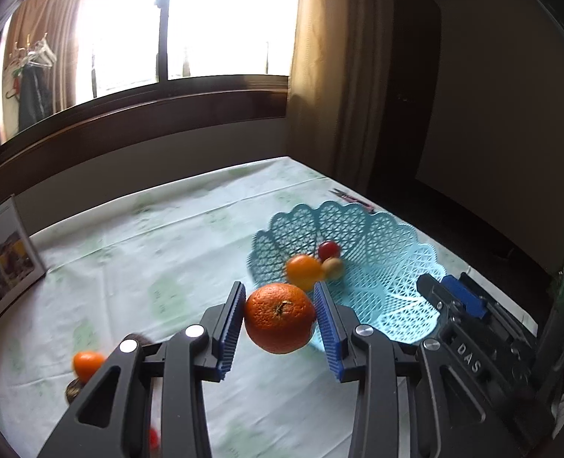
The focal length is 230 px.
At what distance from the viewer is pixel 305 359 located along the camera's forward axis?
190 mm

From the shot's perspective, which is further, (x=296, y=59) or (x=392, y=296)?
(x=296, y=59)

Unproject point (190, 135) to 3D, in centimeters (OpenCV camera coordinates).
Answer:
(-29.3, -29.8, 64.9)

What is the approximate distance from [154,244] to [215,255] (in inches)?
3.96

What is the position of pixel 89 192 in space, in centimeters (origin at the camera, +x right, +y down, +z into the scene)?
(-58.1, -11.0, 50.4)

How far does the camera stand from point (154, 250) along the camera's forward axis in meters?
0.289

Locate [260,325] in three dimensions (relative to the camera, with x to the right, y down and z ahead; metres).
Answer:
(-0.010, 0.046, 0.101)

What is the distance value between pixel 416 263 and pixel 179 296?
0.937 feet

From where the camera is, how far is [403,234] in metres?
0.271

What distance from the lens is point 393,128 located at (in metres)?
1.391

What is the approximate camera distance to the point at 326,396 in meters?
0.159

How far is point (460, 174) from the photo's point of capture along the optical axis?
5.844ft

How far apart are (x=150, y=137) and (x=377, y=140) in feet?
4.275

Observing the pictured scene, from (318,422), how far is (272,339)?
0.122m

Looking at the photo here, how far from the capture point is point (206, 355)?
6.7 centimetres

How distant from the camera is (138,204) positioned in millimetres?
363

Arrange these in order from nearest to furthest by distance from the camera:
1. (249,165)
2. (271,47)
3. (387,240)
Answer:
1. (387,240)
2. (249,165)
3. (271,47)

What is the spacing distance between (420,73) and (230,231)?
200.3 centimetres

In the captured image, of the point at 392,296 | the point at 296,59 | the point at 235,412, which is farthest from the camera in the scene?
the point at 296,59

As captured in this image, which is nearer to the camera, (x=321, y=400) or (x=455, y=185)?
(x=321, y=400)

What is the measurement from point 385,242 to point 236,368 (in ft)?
0.779

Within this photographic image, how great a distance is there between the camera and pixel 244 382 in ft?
0.549

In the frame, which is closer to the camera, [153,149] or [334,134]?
[153,149]
